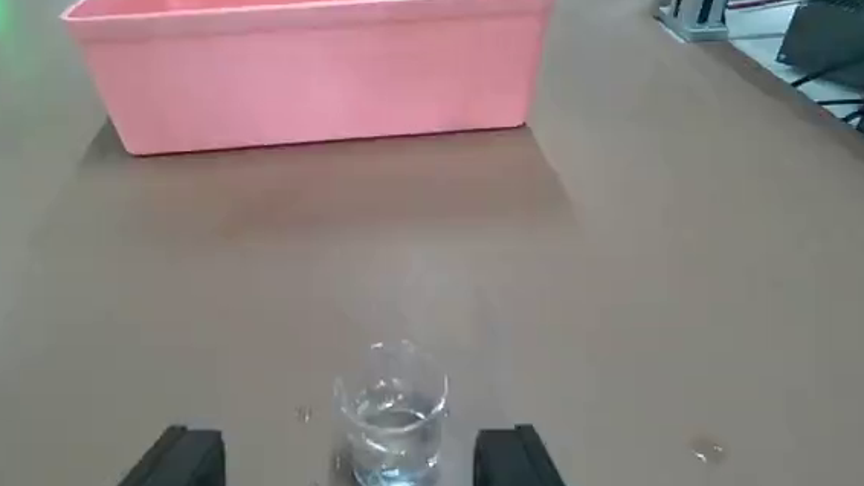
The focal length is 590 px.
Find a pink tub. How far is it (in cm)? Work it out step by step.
Pixel: (275, 38)
Edges: (85, 51), (545, 22)
Apparent span = √((545 − 85)² + (51 − 22)²) = 461 px
Physical span ≈ 29.9 cm
Depth = focal length × physical span ÷ apparent span = 590 × 29.9 ÷ 461 = 38.3 cm
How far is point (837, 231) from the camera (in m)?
0.338
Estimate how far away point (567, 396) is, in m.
0.256
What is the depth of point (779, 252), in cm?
32.5
